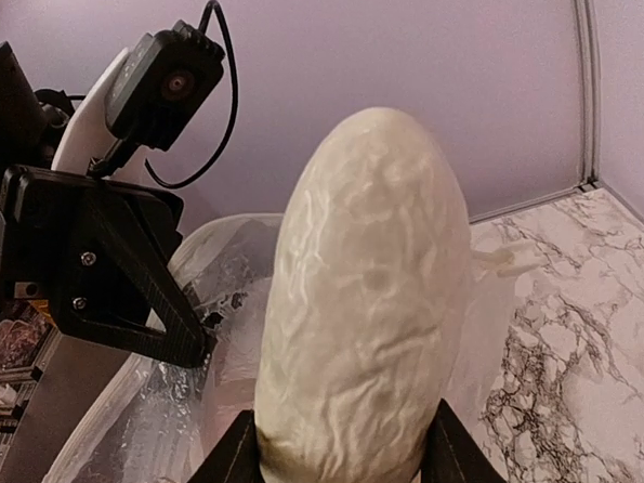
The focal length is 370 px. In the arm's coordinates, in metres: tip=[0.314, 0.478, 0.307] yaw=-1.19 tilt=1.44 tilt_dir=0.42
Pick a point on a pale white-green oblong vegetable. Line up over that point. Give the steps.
Pale white-green oblong vegetable: pixel (371, 283)
Going straight down, the gripper lands at: (334, 425)
Error right in the image ~ 0.020 m
Error up in the image ~ 0.008 m
Image right, in the arm's axes = (cos(yaw), sin(yaw)) = (cos(-1.19), sin(-1.19)) = (0.372, -0.928)
Image up, in the arm's axes = (-sin(yaw), cos(yaw)) = (0.928, 0.372)
Move = error right * image right + error up * image up = 0.020 * (0.372, -0.928) + 0.008 * (0.928, 0.372) = (0.015, -0.016) m
Goal = tip + move = (0.314, 0.478) + (0.015, -0.016) = (0.329, 0.462) m
Distance to move = sqrt(0.015**2 + (-0.016)**2) = 0.022 m
Already lined up (within 0.02 m)? 0.022 >= 0.02, so no
